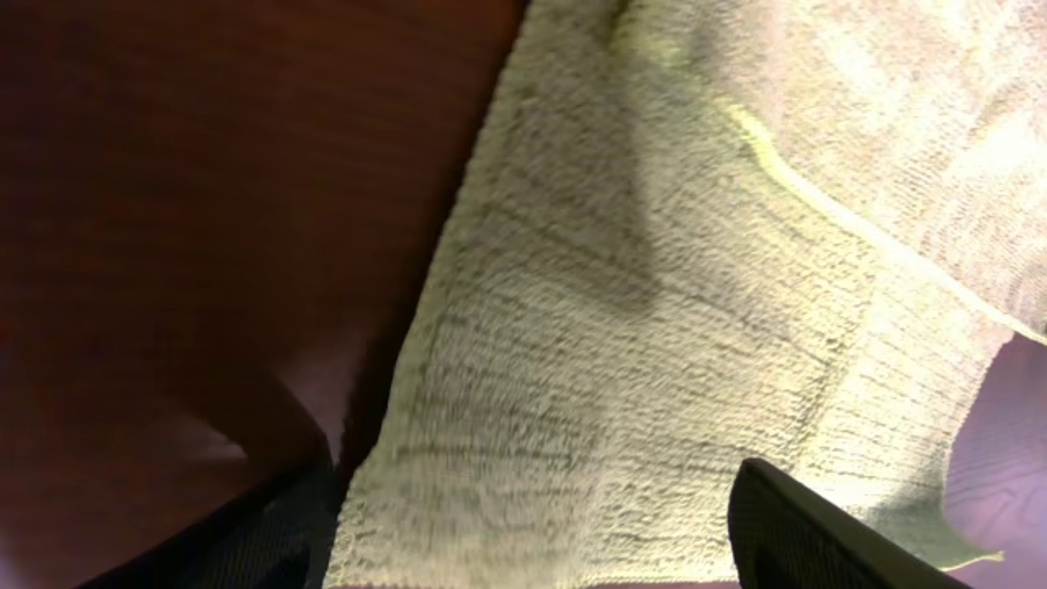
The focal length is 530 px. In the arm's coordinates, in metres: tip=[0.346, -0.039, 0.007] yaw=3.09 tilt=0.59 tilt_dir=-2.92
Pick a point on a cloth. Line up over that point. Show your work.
Cloth: at (736, 285)
Where the gripper would land: (471, 432)
Offset right in the picture ≈ 0.080 m
Offset up in the picture ≈ 0.021 m
Picture right, in the arm's axes = (cos(yaw), sin(yaw)) = (cos(3.09), sin(3.09)) = (-0.999, 0.052)
Picture up, in the arm's axes = (-sin(yaw), cos(yaw)) = (-0.052, -0.999)
Move = offset right · picture right + offset up · picture up = 0.080 · (-0.999, 0.052) + 0.021 · (-0.052, -0.999) = (-0.081, -0.017) m
Goal = tip + move = (0.346, -0.039) + (-0.081, -0.017) = (0.265, -0.056) m
Length of the move = √((-0.081)² + (-0.017)²) = 0.083 m
Lined up already (within 0.02 m)? 0.083 ≥ 0.02, so no
